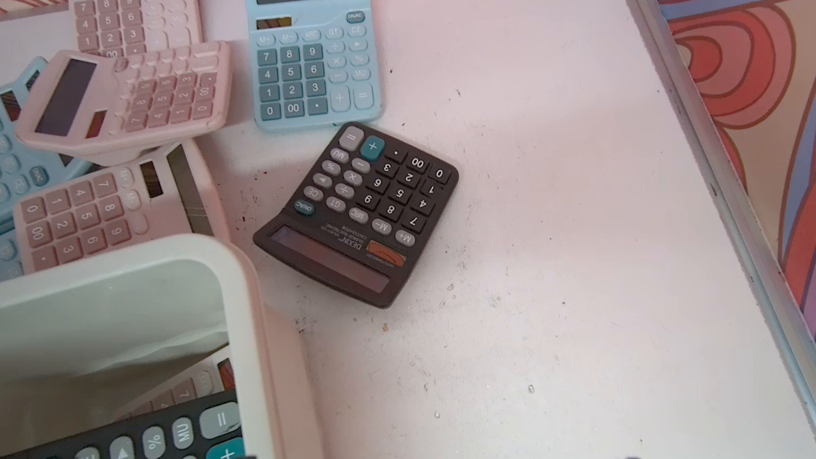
Before I pick it up, is the black calculator located at x=349, y=233 wider than 7 cm?
A) Yes
B) No
-> A
The black calculator located at x=349, y=233 and the blue calculator located at x=310, y=6: which one is nearer to the camera?
A) the blue calculator
B) the black calculator
-> B
